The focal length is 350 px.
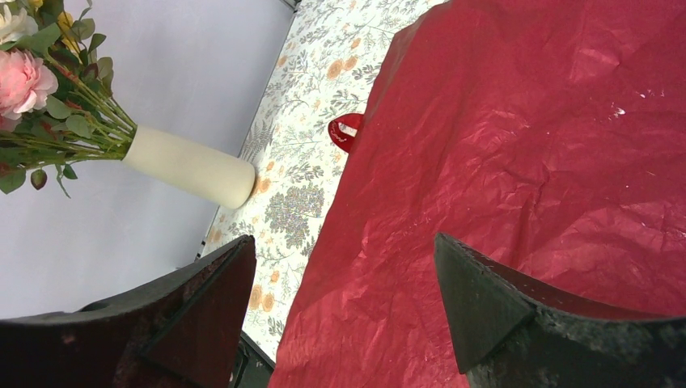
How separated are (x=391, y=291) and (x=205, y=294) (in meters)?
0.302

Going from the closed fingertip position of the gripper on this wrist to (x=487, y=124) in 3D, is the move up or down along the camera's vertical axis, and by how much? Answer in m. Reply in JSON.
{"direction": "up", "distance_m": 0.091}

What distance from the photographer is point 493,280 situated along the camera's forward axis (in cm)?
9.0

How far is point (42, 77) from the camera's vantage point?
406 millimetres

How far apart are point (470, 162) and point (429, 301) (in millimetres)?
143

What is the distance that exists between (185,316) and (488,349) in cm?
7.8

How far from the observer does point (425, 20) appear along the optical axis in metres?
0.435

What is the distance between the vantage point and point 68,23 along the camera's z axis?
45.0cm

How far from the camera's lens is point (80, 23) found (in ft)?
1.513

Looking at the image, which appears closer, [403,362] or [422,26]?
[403,362]

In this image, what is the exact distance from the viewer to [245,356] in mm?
519

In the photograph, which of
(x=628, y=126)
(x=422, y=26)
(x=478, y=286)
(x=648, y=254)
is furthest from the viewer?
(x=422, y=26)

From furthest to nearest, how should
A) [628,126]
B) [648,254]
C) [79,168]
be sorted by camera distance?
[79,168]
[628,126]
[648,254]

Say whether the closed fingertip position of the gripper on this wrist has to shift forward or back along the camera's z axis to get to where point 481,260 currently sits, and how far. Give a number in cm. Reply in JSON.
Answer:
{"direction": "back", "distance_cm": 4.3}

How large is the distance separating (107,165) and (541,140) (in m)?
0.767

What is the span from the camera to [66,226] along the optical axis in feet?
2.213

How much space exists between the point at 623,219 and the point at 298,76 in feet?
1.945

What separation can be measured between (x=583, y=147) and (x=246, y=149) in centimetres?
63.1

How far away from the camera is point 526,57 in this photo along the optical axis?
0.337 meters

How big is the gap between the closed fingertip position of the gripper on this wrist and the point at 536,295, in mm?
83

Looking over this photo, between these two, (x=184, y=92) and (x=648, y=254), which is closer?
(x=648, y=254)

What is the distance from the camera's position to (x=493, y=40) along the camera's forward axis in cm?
36.1

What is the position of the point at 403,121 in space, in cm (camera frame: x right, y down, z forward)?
(7.0, -9.4, 43.3)

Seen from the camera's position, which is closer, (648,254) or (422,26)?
(648,254)

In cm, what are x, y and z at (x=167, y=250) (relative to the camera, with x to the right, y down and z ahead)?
(-41.6, 12.3, 80.7)

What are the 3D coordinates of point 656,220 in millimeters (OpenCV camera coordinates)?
(214, 15, 238)

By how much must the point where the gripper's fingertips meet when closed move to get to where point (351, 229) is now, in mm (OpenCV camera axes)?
(7, 23, 296)
